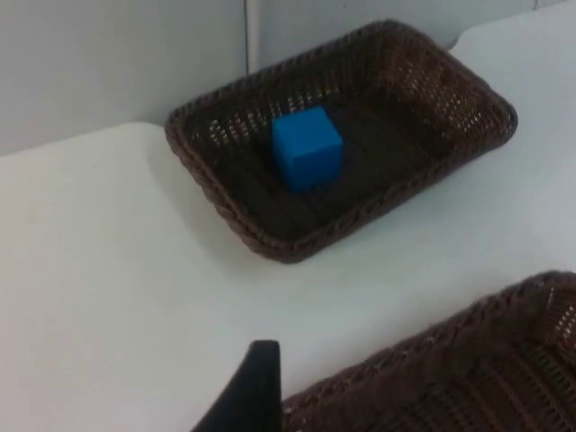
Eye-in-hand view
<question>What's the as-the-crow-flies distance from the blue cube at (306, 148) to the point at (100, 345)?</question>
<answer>approx. 23.7 cm</answer>
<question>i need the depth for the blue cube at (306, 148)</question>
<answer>approx. 48.4 cm</answer>
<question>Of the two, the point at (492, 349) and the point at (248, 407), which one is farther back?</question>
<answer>the point at (492, 349)</answer>
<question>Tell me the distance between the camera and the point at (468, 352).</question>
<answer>approx. 42.7 cm</answer>
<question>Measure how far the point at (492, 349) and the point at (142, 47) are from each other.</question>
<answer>approx. 40.8 cm</answer>
